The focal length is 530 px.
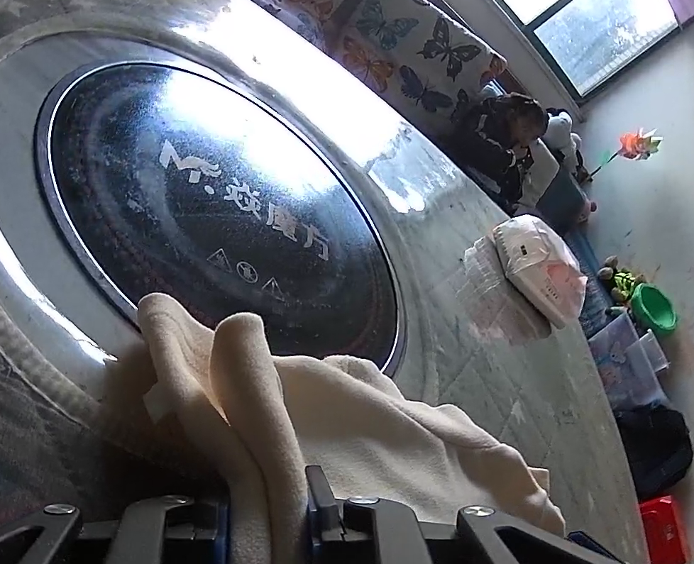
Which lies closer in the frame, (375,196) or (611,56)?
(375,196)

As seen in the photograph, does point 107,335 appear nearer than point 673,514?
Yes

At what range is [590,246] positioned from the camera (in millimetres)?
2624

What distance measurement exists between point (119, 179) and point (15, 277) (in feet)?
0.262

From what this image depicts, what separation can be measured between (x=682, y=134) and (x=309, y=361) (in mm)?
3126

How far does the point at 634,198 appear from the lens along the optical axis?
8.451ft

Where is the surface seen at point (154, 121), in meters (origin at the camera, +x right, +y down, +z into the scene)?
(-0.100, -0.089, 0.261)

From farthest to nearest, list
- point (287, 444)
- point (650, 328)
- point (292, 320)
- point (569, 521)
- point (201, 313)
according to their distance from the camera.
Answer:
point (650, 328) → point (569, 521) → point (292, 320) → point (201, 313) → point (287, 444)

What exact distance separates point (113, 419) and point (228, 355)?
0.148 ft

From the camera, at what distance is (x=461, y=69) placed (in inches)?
74.56

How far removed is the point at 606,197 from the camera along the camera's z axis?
272.2cm

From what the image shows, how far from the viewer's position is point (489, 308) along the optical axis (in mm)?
468

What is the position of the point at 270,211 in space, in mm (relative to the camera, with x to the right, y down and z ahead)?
(-42, -40, 294)

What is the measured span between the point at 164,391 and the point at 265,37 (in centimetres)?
41.8

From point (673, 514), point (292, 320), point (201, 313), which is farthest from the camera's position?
point (673, 514)

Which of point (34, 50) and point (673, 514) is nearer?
point (34, 50)

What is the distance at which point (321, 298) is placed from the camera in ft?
0.929

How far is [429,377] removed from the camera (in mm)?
316

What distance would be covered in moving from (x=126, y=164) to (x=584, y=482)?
0.460 meters

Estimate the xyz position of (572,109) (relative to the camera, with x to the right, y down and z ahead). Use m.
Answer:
(1.461, -1.125, 3.043)

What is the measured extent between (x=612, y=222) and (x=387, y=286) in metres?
2.725

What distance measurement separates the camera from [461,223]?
0.549 metres

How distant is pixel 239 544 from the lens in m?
0.113
